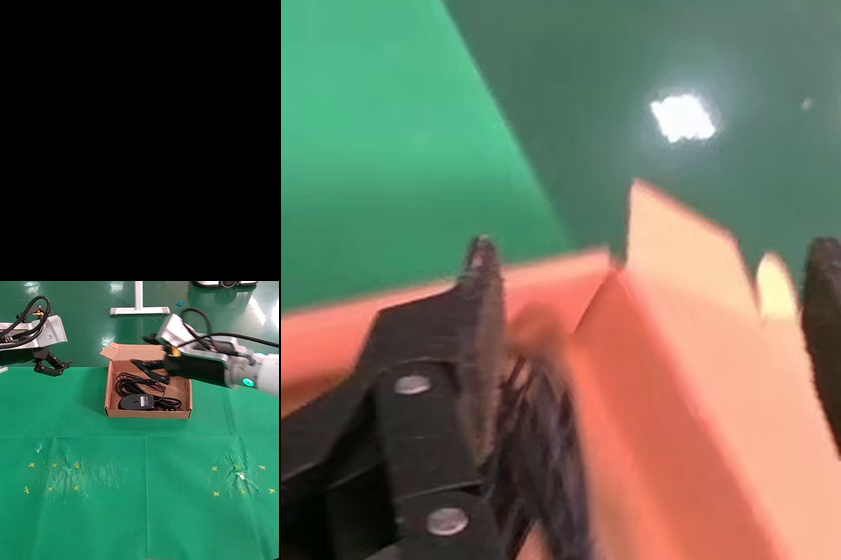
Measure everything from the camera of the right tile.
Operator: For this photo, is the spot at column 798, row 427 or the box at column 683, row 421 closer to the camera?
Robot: Should be the box at column 683, row 421.
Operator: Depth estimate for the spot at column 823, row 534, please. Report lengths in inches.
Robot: Roughly 14.1 inches from the viewpoint.
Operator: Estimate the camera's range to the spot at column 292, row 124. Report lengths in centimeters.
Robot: I'd estimate 42.3 centimeters.
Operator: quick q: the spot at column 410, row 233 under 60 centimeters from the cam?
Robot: Yes.
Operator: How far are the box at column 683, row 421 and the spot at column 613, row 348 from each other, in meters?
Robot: It comes to 0.047 meters.
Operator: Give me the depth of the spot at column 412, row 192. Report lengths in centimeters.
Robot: Its depth is about 42.5 centimeters.
